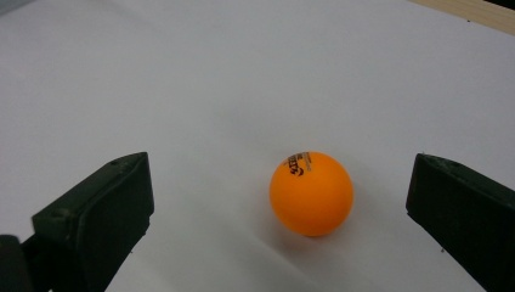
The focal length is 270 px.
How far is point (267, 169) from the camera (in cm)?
15.9
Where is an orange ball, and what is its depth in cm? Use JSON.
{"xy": [311, 194], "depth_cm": 11.2}
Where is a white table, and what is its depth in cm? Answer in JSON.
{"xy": [213, 73], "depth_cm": 20.1}
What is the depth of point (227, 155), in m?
0.164
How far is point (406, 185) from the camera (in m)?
0.153
